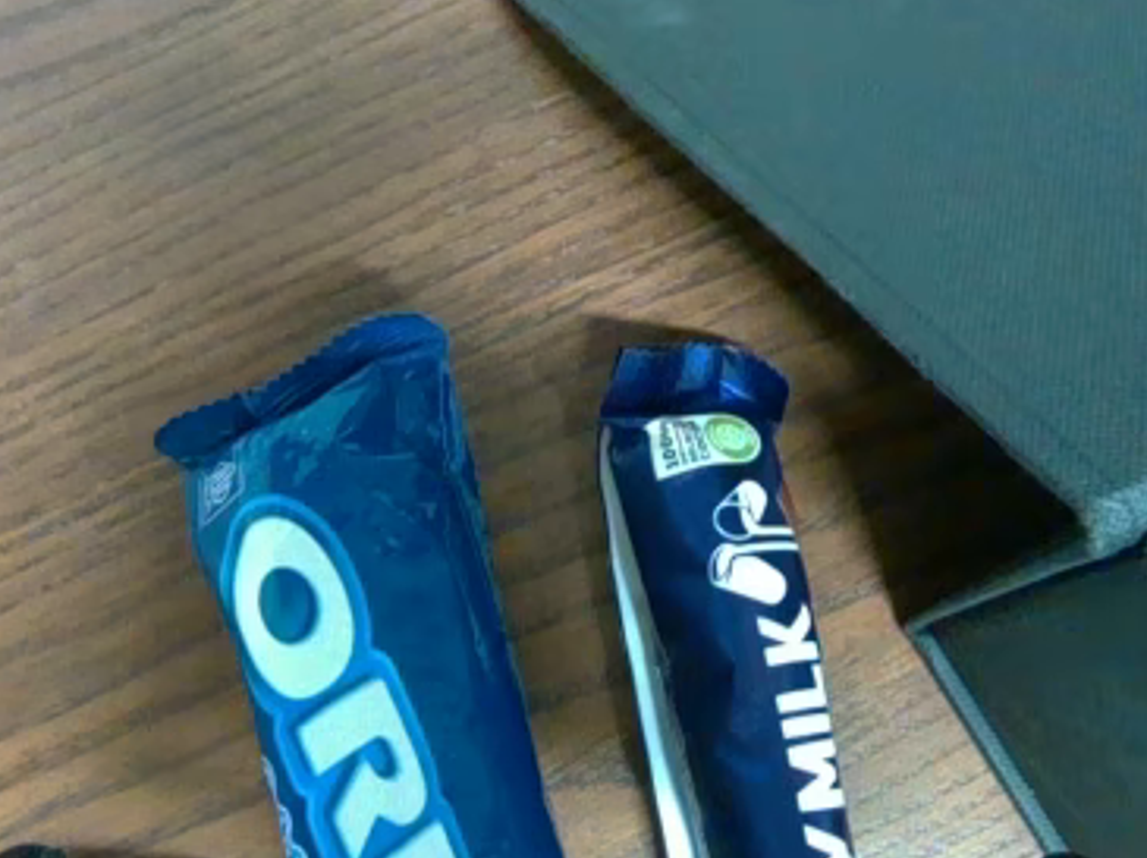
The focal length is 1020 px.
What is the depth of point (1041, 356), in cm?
11.8
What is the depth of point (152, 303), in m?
0.207
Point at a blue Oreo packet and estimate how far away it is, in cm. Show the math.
Pixel: (325, 463)
Opposite edges: (269, 766), (523, 706)
Span in the image = √((523 − 269)² + (766 − 706)²) = 261 px
Real span ≈ 3.9 cm
Distance from the camera = focal length × real span ÷ span in the image = 1020 × 3.9 ÷ 261 = 15.2 cm
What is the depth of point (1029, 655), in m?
0.147
